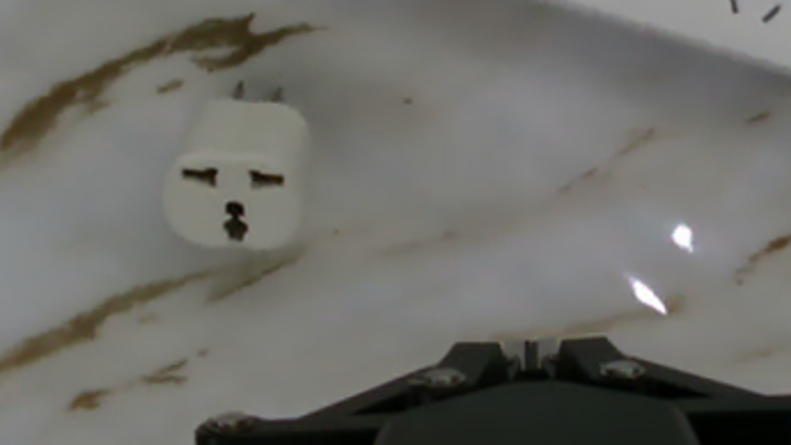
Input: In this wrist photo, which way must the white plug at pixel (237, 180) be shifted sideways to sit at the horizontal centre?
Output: right
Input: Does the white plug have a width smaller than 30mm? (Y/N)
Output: N
